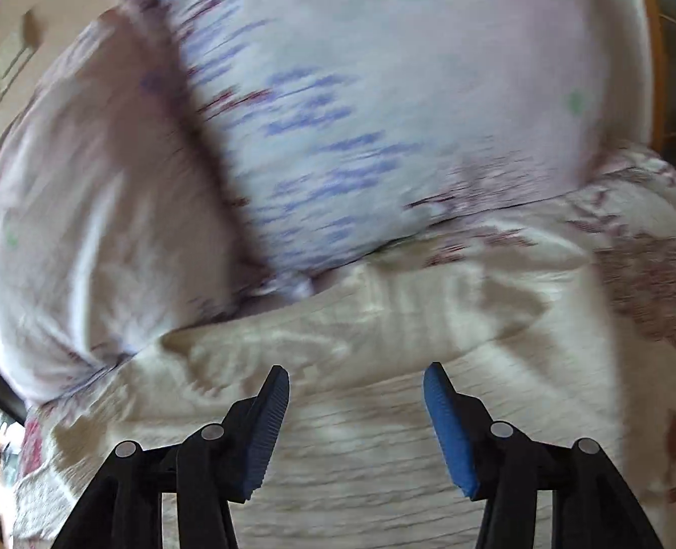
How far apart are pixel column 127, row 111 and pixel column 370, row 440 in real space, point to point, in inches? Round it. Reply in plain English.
A string stretched from pixel column 127, row 111 to pixel column 370, row 440 would measure 11 in.
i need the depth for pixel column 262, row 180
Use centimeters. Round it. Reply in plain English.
Pixel column 262, row 180 lies at roughly 23 cm from the camera.
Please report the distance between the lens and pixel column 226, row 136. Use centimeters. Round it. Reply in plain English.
Pixel column 226, row 136 lies at roughly 21 cm from the camera.
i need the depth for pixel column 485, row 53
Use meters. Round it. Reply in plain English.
Pixel column 485, row 53 sits 0.15 m from the camera.
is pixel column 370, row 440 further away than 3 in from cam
Yes
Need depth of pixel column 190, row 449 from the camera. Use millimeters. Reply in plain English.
Looking through the camera, pixel column 190, row 449 is about 64 mm away.
